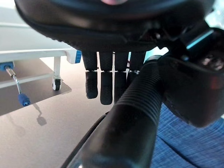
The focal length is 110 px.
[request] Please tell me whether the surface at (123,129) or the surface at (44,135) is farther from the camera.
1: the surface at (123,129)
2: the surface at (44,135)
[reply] 2
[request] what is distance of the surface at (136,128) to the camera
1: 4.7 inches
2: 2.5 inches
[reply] 2
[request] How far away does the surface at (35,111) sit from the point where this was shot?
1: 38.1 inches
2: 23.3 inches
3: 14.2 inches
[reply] 2
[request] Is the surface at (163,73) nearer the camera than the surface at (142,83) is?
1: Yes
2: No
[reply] 1
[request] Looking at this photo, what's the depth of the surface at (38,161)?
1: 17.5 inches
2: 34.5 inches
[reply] 1
